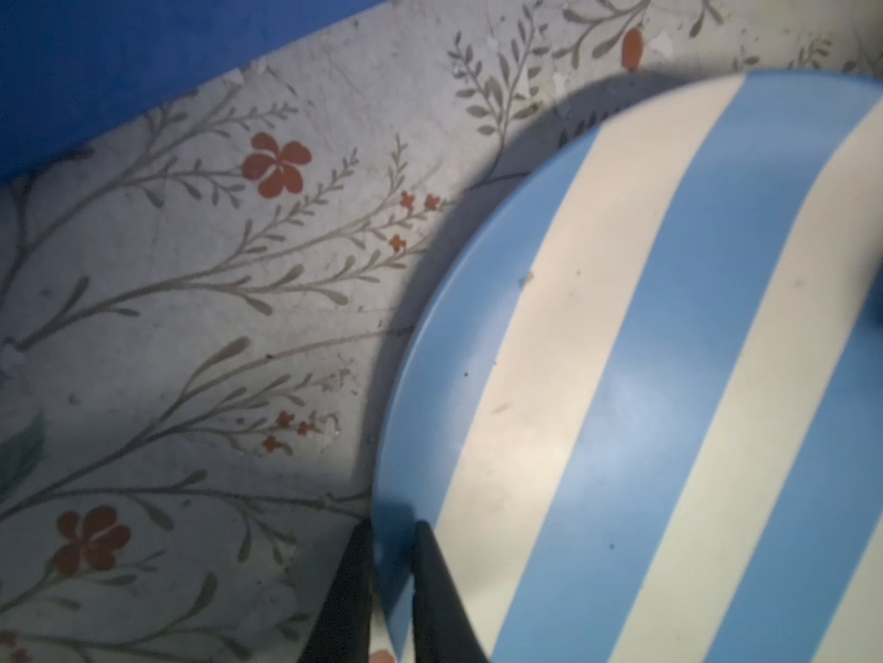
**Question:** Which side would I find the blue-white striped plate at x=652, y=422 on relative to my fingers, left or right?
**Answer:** Right

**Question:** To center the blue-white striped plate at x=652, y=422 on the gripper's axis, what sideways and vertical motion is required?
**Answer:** 7.3 centimetres to the right, 2.1 centimetres up

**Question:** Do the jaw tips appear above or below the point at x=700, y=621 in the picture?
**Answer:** Above

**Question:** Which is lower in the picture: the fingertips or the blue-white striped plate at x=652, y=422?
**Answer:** The fingertips

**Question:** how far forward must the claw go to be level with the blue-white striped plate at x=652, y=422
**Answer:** 1.8 centimetres

